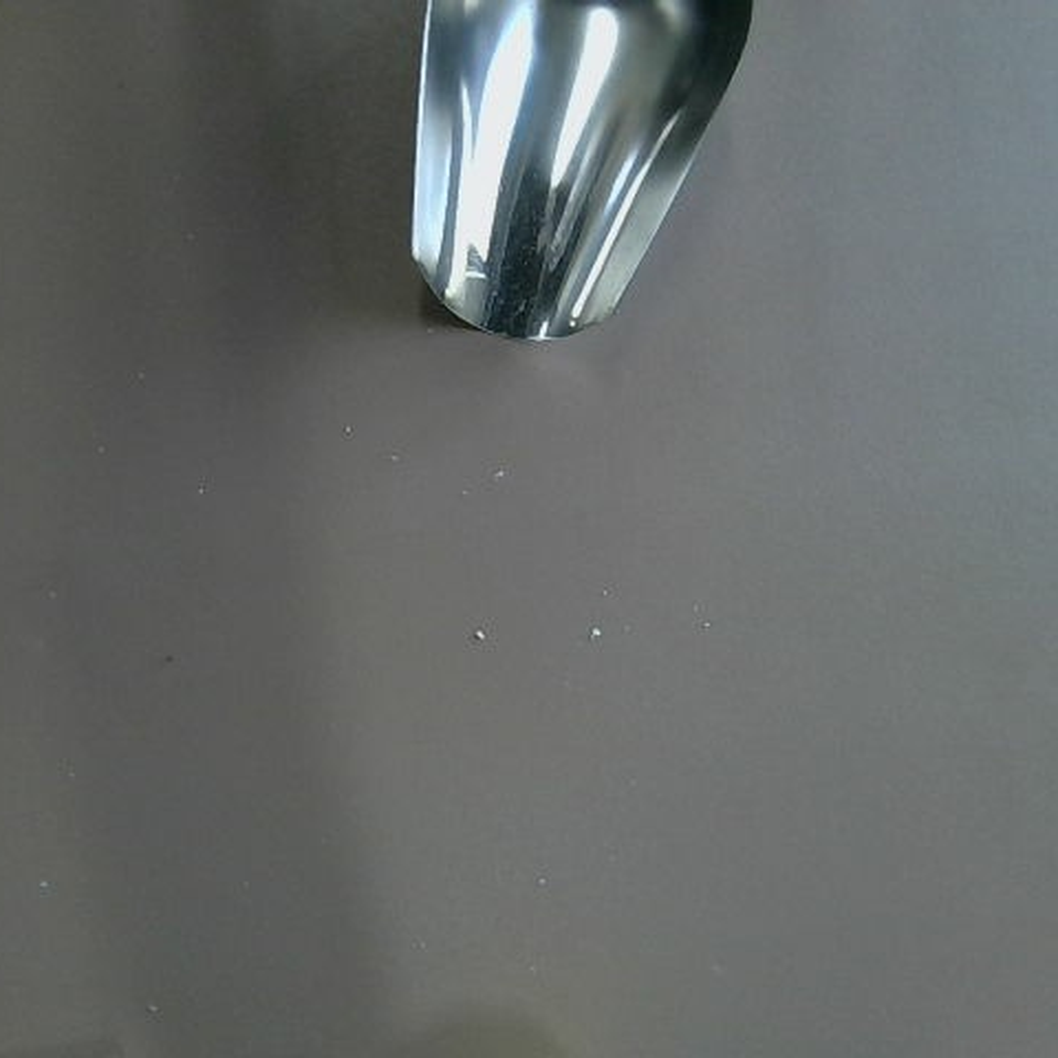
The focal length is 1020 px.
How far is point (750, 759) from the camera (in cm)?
34.8
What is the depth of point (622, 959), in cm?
34.9
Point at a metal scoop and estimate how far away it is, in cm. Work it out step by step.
Pixel: (563, 109)
Edges: (418, 161), (686, 171)
Span in the image = sqrt((686 - 418)^2 + (171 - 161)^2) = 268 px
Real span: about 8.5 cm
Depth = focal length * real span / span in the image = 1020 * 8.5 / 268 = 32.4 cm
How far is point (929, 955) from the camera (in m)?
0.350
